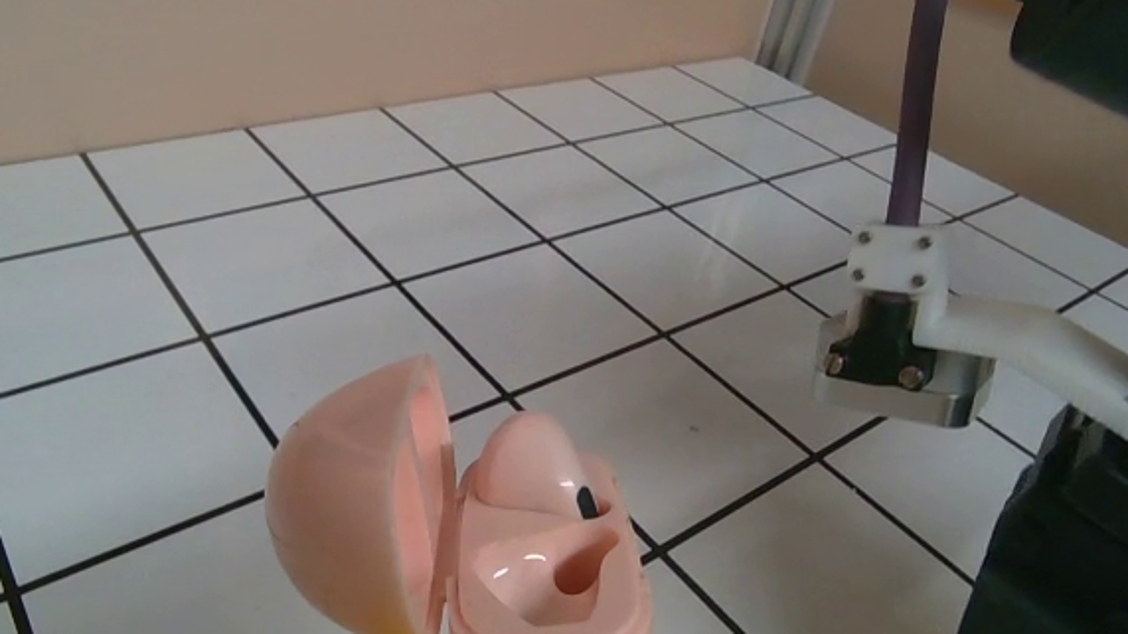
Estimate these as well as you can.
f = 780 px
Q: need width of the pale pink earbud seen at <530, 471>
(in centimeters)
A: 1.3 cm.
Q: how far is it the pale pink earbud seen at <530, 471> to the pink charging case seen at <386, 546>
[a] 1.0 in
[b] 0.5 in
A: [a]
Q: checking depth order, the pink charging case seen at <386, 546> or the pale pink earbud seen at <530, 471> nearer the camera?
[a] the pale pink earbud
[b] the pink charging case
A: [b]
